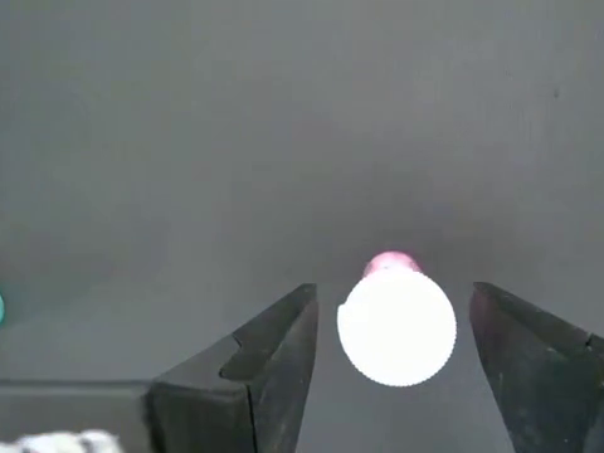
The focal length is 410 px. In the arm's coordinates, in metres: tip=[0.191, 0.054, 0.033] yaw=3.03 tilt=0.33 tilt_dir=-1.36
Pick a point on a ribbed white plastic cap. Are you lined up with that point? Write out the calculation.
Ribbed white plastic cap: at (397, 329)
Spot straight below the gripper: (393, 297)
Error right in the image ≈ 0.000 m
Error up in the image ≈ -0.003 m
Image right, in the arm's axes = (cos(yaw), sin(yaw)) = (cos(3.03), sin(3.03)) = (-0.994, 0.111)
Image up, in the arm's axes = (-sin(yaw), cos(yaw)) = (-0.111, -0.994)
Move = error right * image right + error up * image up = 0.000 * (-0.994, 0.111) + (-0.003) * (-0.111, -0.994) = (0.000, 0.003) m
Target = tip + move = (0.191, 0.054) + (0.000, 0.003) = (0.191, 0.057) m
Distance to move = sqrt(0.000^2 + 0.003^2) = 0.003 m
Lined up (within 0.02 m)? 0.003 < 0.02, so yes
